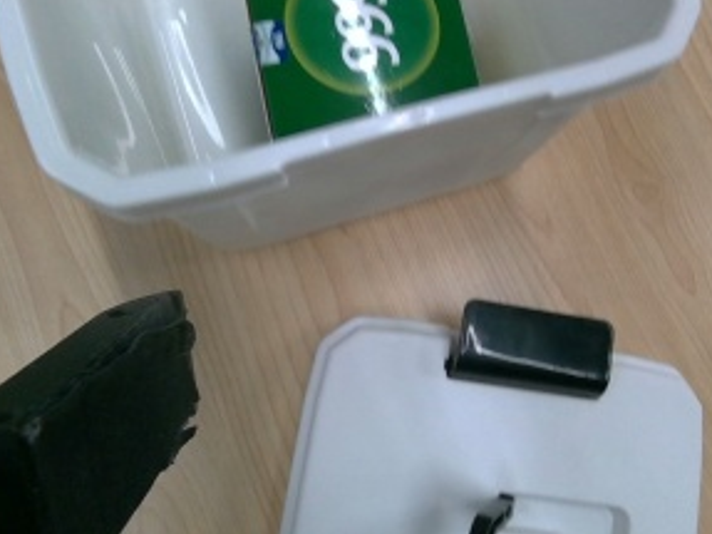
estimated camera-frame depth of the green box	19cm
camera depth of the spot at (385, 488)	22cm
